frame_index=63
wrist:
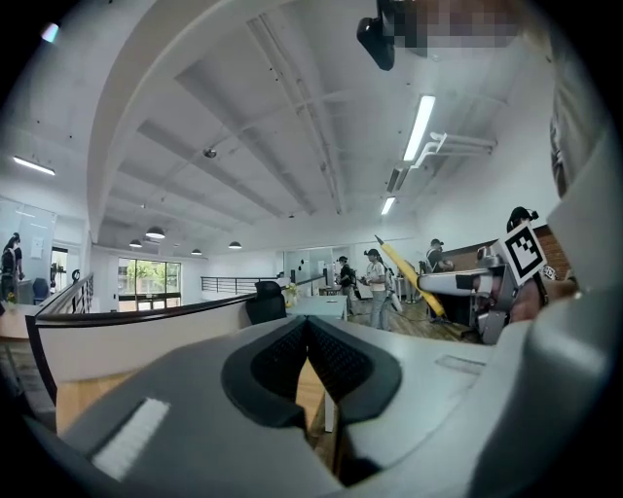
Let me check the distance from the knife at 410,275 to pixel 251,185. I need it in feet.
15.2 ft

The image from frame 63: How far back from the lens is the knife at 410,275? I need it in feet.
0.7 ft

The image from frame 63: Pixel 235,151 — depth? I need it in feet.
7.0 ft

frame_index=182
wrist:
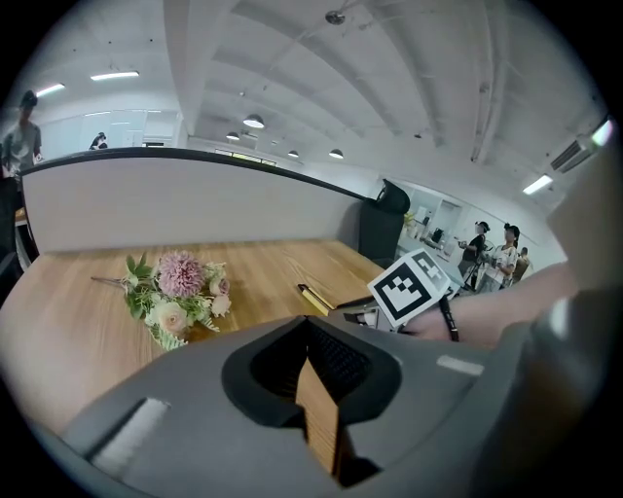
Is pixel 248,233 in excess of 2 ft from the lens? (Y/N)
N

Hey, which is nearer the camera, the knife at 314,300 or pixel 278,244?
The knife at 314,300

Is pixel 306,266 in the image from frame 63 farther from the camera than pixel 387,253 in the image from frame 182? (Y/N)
Y

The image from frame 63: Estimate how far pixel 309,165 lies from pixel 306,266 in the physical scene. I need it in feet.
12.7 ft

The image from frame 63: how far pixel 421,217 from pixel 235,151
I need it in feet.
19.2 ft

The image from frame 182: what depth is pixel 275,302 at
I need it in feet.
1.0 ft

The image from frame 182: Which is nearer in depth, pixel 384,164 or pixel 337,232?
Pixel 337,232

